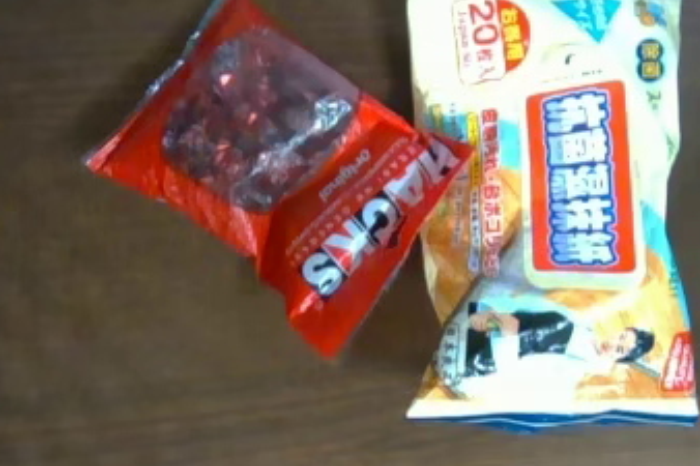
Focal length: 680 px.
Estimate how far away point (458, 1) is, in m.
0.304
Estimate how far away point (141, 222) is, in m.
0.337
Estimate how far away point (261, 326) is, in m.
0.335
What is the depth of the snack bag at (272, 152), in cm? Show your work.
True span ≈ 13.7 cm
Edge pixels: (170, 70), (404, 258)
Span in pixels = √((404 − 170)² + (258 − 70)²) = 300 px
Depth = focal length × true span / span in pixels = 680 × 13.7 / 300 = 31.1 cm
